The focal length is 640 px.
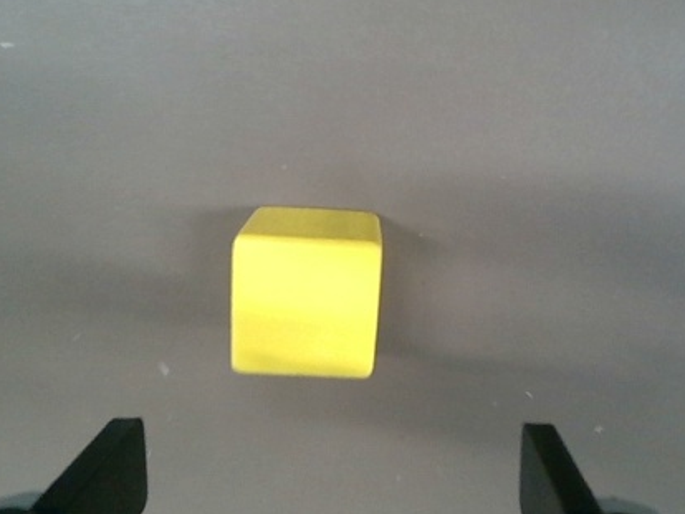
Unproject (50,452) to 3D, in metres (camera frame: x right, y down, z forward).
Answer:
(-0.129, 0.086, 0.298)

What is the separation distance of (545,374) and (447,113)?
0.401ft

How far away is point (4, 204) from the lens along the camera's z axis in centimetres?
26.5

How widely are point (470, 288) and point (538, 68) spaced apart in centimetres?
9.4

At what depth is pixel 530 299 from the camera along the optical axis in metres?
0.270

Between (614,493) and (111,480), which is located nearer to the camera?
(111,480)

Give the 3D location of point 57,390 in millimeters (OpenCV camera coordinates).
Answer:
(-123, 57, 289)

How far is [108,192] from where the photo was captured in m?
0.262

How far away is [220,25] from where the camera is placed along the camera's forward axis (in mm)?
241

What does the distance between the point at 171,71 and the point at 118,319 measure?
0.107 meters

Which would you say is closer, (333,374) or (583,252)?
(333,374)

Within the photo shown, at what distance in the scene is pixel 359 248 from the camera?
0.716 ft

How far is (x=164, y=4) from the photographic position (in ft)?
0.787

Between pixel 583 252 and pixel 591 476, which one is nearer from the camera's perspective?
pixel 583 252

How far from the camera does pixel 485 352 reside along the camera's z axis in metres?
0.278

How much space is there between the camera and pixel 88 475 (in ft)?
0.425

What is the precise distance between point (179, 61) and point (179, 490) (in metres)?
0.189

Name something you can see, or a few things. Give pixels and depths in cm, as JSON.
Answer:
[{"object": "block", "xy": [305, 293], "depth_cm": 22.2}]
